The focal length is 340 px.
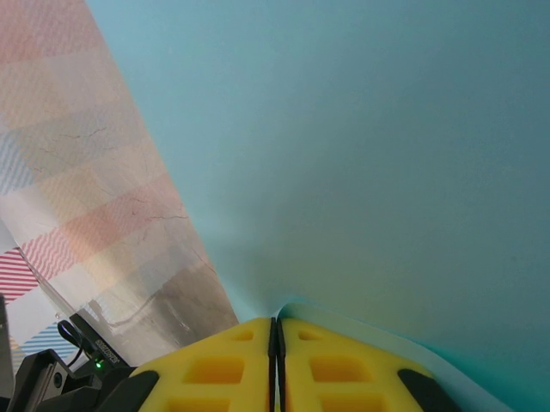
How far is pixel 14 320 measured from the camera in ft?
1.873

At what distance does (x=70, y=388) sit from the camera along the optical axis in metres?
0.145

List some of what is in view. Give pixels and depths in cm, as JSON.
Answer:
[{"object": "paper", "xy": [361, 154], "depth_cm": 5.3}]

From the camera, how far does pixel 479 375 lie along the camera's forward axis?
5.9cm

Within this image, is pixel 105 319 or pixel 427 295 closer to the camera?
pixel 427 295

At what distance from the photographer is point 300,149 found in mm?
60

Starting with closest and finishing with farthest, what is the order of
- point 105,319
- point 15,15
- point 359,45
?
point 359,45, point 15,15, point 105,319

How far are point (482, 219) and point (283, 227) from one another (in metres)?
0.038

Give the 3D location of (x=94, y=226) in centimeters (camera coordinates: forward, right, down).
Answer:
(17.3, -9.1, 1.0)

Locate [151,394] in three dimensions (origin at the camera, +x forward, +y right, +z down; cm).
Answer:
(5.6, -2.0, 3.1)

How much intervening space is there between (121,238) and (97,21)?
9.6 centimetres

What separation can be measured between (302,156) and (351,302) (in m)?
0.033

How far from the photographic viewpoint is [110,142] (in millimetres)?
111

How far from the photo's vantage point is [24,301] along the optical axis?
57.3cm

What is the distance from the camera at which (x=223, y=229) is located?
9.1 centimetres

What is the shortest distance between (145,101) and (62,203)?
0.144 m

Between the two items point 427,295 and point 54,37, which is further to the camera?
point 54,37

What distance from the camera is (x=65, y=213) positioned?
0.201m
